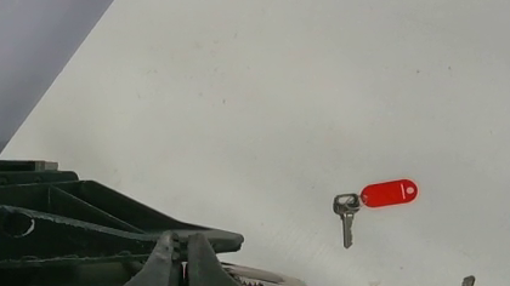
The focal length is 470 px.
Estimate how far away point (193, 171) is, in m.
0.549
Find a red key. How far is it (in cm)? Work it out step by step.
Position in the image: (378, 195)
Opposite edges: (361, 197), (417, 189)
Apparent size = √((417 − 361)² + (197 − 189)²) = 57 px
Actual size ≈ 4.9 cm
Depth = focal length × actual size / apparent size = 470 × 4.9 / 57 = 40.4 cm
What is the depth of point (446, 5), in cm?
46.6
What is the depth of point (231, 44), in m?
0.583
